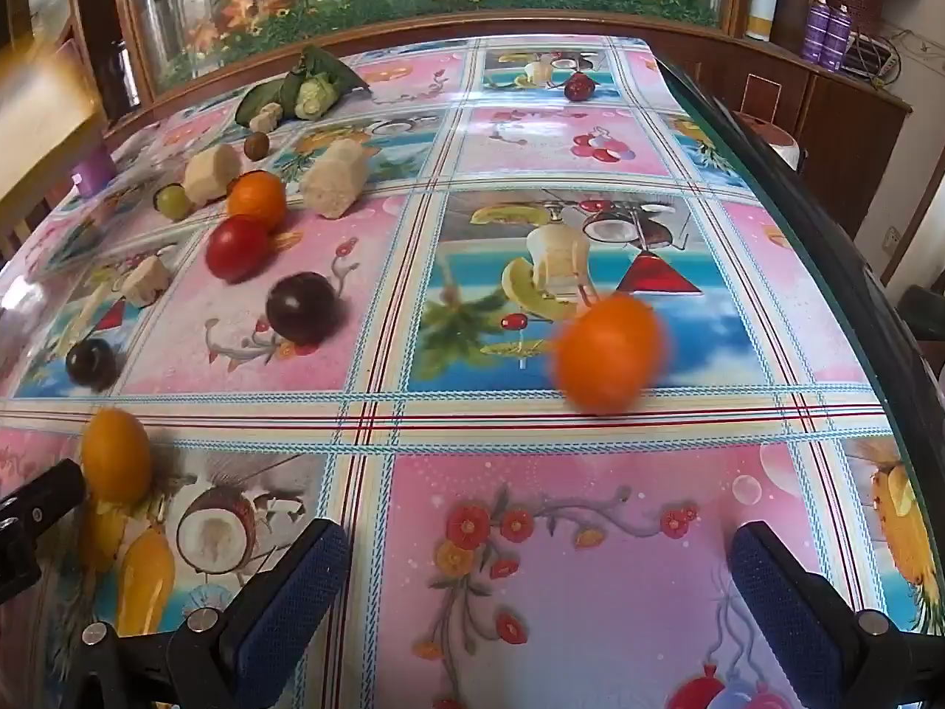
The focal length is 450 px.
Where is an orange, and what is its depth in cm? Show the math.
Location: (611, 350)
Edge pixels: (567, 397), (654, 310)
Span in the image = sqrt((654 - 567)^2 + (397 - 310)^2) = 123 px
Real span ≈ 3.5 cm
Distance from the camera = focal length * real span / span in the image = 450 * 3.5 / 123 = 12.8 cm
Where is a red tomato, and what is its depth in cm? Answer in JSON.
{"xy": [237, 244], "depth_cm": 16.4}
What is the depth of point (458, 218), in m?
0.20
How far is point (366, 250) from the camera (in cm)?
18.7
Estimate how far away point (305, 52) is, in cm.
28.0
